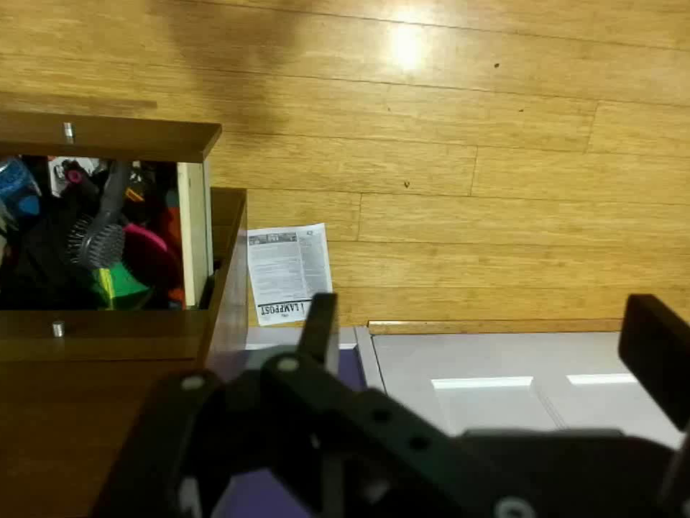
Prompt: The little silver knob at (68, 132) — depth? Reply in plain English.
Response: Close to 0.715 meters.

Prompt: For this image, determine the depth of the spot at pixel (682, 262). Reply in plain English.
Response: That's 1.578 meters.

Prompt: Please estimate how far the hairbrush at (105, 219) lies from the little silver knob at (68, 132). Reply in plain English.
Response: That's roughly 0.121 meters.

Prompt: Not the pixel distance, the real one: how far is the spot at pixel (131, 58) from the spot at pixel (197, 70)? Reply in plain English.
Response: roughly 0.139 meters

